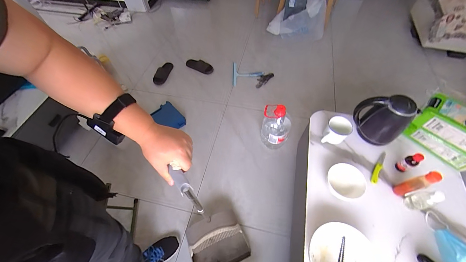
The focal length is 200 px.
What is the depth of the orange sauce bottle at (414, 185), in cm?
70.6
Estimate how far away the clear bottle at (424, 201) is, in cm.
70.0
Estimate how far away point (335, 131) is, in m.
0.825
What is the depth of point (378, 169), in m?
0.824
